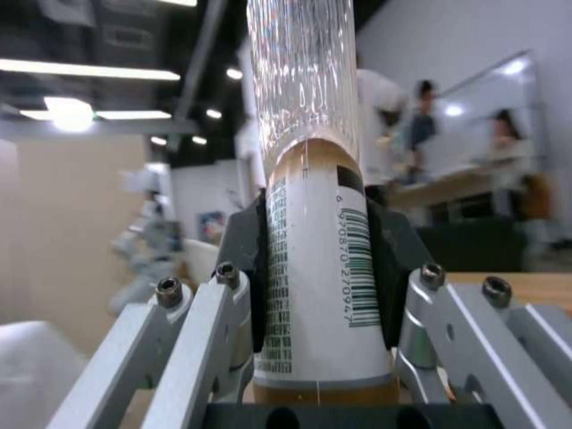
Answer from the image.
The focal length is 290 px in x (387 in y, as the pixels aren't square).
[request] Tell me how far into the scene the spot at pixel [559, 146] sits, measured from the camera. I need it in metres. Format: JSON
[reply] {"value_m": 2.926}
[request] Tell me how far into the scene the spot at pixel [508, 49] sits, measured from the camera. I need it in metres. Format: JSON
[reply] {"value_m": 3.184}
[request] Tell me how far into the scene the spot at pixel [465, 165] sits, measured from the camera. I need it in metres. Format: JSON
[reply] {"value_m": 2.026}
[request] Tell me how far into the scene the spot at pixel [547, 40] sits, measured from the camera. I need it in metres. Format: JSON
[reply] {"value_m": 2.905}
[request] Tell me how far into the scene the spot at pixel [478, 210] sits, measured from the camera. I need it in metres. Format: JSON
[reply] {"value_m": 2.215}
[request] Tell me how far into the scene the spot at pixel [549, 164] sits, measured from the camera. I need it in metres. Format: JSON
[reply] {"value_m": 3.017}
